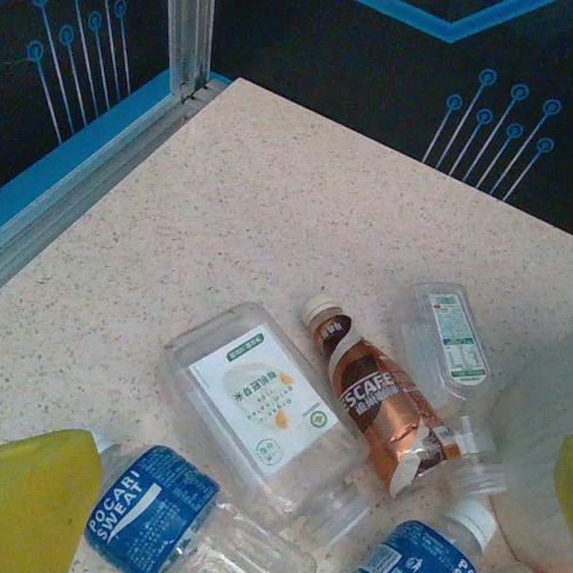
Where's the brown coffee bottle at (382, 413) relative to the claw, left or right?
right
Where's the white-and-green label at (256, 400) relative to the claw, left or right?
left
Where's the blue Pocari Sweat bottle at (141, 509) relative to the claw, left or right?
left
Vertical misalignment, gripper frame, to the blue Pocari Sweat bottle at (141, 509): how much and which way? In inches, please. Digits only. Count down as positive.
5.5
If the end effector travels 2 inches straight along where it's pointed, does it stop short of the blue Pocari Sweat bottle at (141, 509)? (Y/N)
Y.
how far ahead of the gripper tips is the brown coffee bottle at (382, 413) along its axis
In inches, please. Digits only.
6.8
